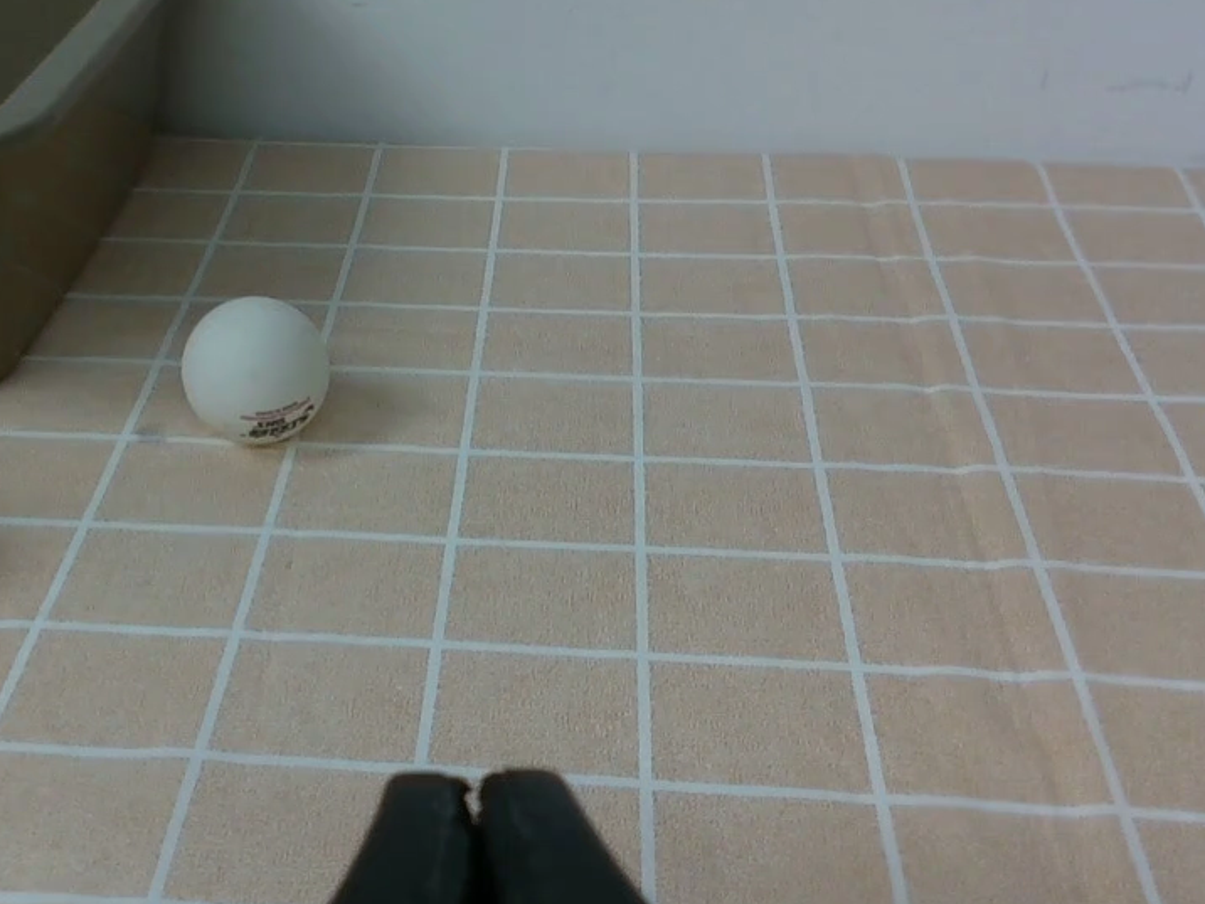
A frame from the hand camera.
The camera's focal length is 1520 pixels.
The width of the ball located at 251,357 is 3.9 cm.
